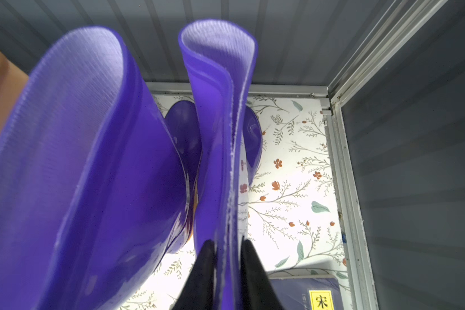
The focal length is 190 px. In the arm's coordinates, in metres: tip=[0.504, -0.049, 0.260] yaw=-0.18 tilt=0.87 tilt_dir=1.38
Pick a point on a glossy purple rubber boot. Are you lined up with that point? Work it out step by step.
Glossy purple rubber boot: pixel (218, 47)
Spot straight below the gripper: (230, 250)
Offset right in the picture: about -0.008 m
Offset up in the picture: about 0.099 m
Picture right, in the arm's axes = (cos(yaw), sin(yaw)) = (cos(-0.18), sin(-0.18)) = (0.984, -0.179)
Picture up, in the arm's axes = (-sin(yaw), cos(yaw)) = (0.179, 0.984)
Move = offset right * picture right + offset up * picture up = -0.008 * (0.984, -0.179) + 0.099 * (0.179, 0.984) = (0.010, 0.099) m
Target = tip + move = (0.504, -0.049) + (0.010, 0.099) = (0.514, 0.050) m
Distance to move = sqrt(0.010^2 + 0.099^2) = 0.100 m
Lined up (within 0.02 m)? 0.100 >= 0.02, so no
